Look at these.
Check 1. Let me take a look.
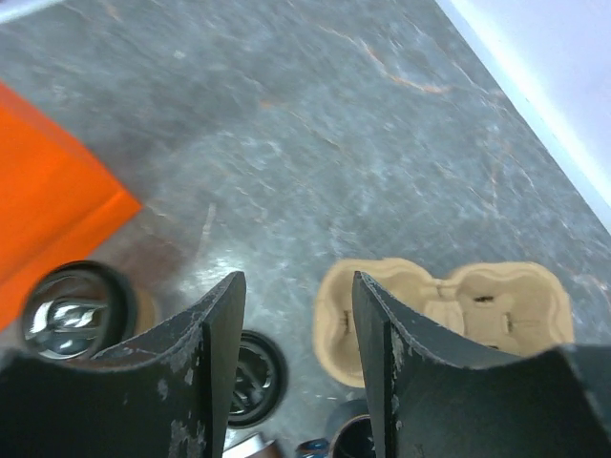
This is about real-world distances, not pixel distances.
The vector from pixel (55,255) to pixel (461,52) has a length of 0.508 metres.
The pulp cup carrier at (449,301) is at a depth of 0.320 metres.
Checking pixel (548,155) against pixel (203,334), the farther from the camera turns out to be pixel (548,155).
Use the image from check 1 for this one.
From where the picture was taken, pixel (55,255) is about 0.348 metres away.
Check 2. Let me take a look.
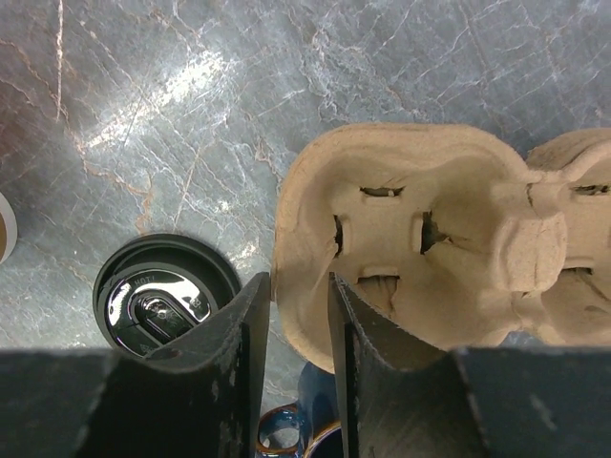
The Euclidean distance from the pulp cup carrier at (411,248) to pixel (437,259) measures 0.014 metres.
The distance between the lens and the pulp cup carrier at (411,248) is 0.192 metres.
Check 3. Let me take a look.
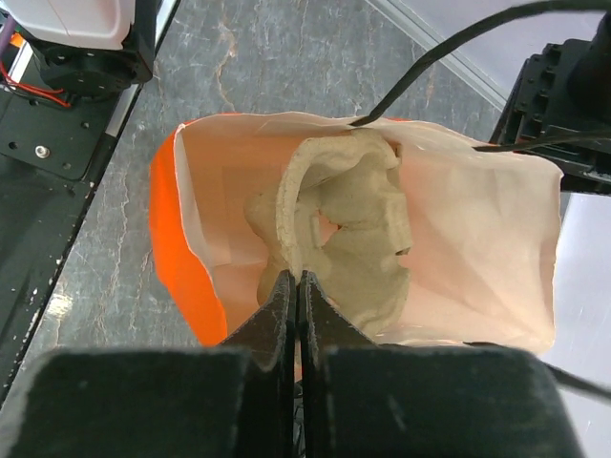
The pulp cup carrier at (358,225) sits 0.198 metres from the camera.
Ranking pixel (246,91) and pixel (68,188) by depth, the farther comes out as pixel (246,91).
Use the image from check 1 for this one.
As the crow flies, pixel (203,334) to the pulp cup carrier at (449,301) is 0.277 metres.
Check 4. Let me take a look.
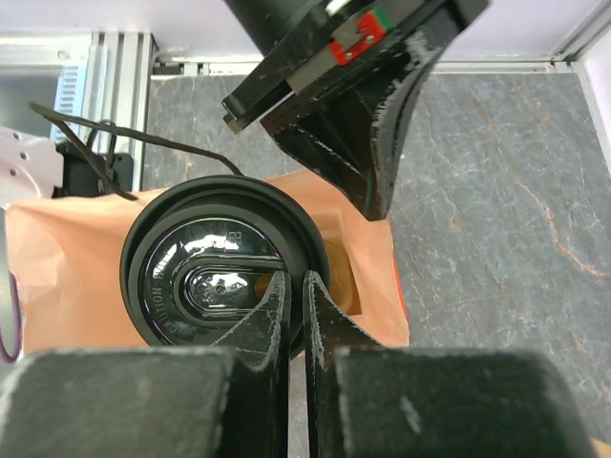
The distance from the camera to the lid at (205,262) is 0.141 metres.
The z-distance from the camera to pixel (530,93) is 0.608 metres.
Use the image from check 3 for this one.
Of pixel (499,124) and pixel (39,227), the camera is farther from pixel (39,227).
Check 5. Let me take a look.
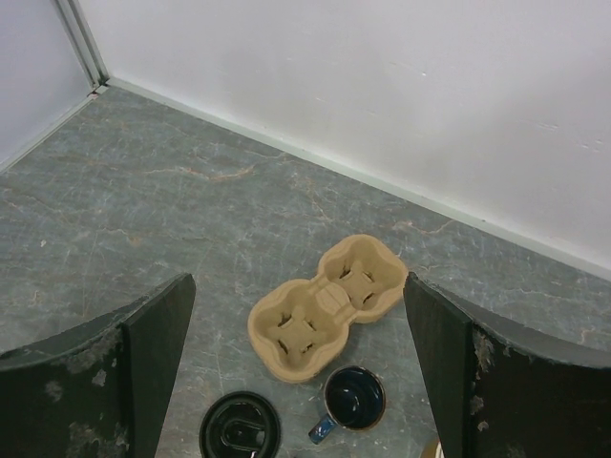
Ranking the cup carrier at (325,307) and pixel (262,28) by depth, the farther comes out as pixel (262,28).
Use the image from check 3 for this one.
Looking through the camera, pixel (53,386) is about 0.032 metres away.
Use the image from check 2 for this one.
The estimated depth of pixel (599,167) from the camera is 0.163 metres.
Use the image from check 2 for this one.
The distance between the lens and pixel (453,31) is 0.196 metres.
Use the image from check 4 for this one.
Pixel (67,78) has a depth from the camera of 0.556 metres.
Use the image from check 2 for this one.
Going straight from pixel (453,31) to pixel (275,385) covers 0.238 metres.
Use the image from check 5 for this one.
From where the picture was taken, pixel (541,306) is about 0.535 metres away.
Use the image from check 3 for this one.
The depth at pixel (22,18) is 0.187 metres.
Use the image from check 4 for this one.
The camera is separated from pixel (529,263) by 0.522 metres.
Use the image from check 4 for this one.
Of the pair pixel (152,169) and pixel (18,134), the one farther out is pixel (152,169).
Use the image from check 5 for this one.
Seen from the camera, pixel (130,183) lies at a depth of 0.596 metres.
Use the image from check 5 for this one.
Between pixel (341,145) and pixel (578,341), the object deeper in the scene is pixel (341,145).
